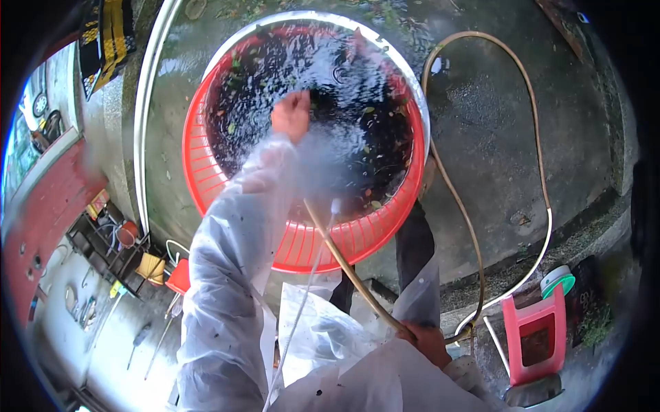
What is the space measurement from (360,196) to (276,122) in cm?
32.2

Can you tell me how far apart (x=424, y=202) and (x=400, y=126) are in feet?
1.402

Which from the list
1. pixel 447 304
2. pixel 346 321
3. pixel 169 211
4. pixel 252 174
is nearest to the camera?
pixel 252 174

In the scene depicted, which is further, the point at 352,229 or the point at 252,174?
the point at 352,229

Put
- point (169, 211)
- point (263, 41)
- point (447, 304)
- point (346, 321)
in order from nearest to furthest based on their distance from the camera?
1. point (263, 41)
2. point (346, 321)
3. point (447, 304)
4. point (169, 211)

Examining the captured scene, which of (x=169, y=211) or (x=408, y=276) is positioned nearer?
(x=408, y=276)

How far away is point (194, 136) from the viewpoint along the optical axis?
51.7cm

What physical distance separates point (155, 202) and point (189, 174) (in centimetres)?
123.0

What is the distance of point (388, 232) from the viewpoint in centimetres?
51.6

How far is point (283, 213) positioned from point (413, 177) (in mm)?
316

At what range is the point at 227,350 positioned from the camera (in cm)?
16.5

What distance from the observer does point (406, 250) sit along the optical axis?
562mm

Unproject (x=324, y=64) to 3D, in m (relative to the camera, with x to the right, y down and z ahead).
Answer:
(-0.001, -0.312, 0.365)

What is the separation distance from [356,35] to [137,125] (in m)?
1.285

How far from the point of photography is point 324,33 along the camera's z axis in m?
0.314

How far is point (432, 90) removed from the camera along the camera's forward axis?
474mm

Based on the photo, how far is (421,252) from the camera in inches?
21.22

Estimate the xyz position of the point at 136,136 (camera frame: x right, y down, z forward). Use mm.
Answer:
(-1153, -466, 838)

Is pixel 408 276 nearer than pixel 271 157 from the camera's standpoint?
No

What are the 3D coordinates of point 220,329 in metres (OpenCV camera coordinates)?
(-0.114, 0.128, 0.185)

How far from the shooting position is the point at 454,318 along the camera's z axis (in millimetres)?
920

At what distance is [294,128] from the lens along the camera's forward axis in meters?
0.341

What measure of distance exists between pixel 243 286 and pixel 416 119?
1.460ft
